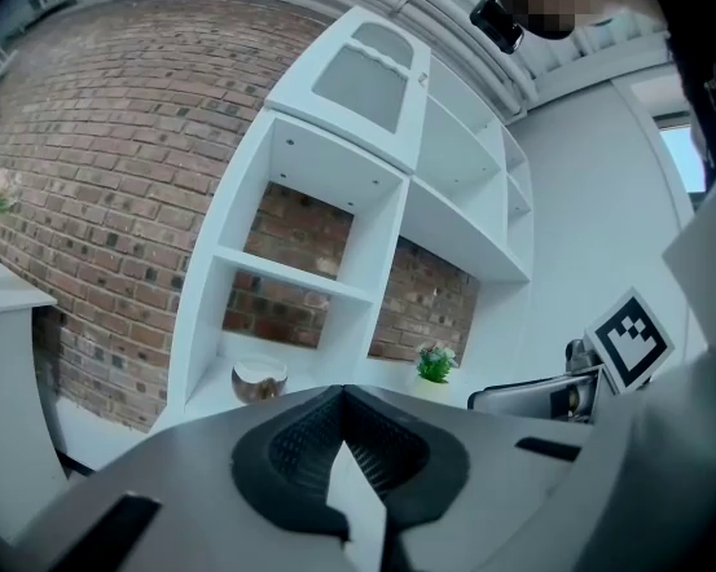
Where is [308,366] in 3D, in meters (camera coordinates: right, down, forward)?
(-0.132, 0.221, 0.495)

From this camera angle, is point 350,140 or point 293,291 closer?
point 350,140

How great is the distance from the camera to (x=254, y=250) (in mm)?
509

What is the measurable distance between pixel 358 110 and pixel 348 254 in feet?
1.047

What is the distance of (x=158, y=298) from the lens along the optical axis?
15.16 inches

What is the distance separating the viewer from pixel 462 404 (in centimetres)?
55.9

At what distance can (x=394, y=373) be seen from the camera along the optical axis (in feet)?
2.084

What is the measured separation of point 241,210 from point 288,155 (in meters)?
0.153

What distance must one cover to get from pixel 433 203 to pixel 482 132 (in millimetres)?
648

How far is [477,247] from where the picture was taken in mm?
561

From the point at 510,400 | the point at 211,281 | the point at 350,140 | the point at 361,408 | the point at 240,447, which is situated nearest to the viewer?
the point at 240,447

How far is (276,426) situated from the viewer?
59mm

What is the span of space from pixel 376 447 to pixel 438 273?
0.852 m

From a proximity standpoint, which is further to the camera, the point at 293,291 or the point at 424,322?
the point at 424,322

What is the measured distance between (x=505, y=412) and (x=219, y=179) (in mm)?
737

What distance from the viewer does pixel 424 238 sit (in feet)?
2.042

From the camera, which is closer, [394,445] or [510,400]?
[394,445]

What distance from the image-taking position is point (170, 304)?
0.402 meters

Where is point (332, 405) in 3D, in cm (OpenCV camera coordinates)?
(-1.2, 6.1, 8.9)

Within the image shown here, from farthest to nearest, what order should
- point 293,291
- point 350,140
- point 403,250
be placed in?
point 403,250 > point 293,291 > point 350,140

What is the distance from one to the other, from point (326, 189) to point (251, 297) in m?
0.357

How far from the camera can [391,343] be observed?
29.02 inches

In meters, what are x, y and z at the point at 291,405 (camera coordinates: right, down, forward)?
(-0.030, 0.055, 0.078)
